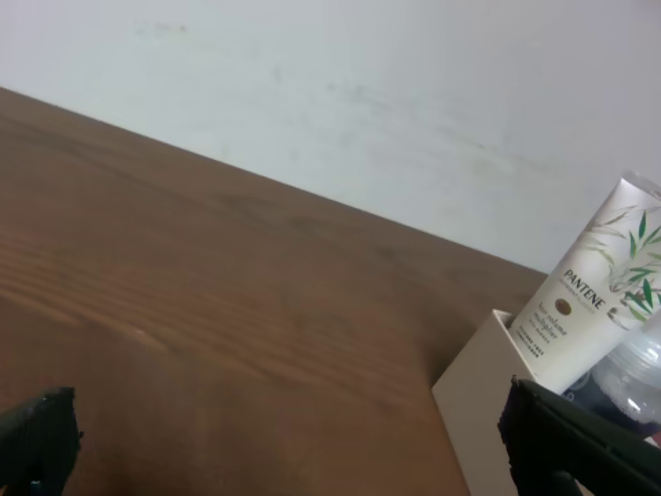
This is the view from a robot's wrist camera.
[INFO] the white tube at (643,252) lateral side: right
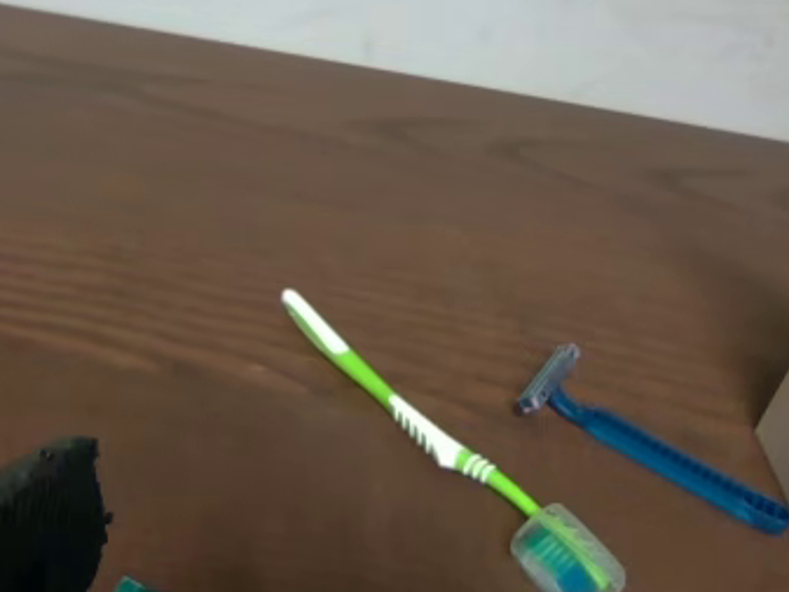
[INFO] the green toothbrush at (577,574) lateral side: right
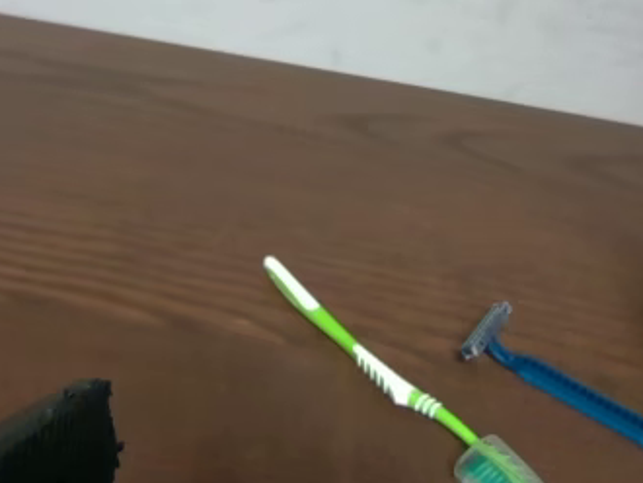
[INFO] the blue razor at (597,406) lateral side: right
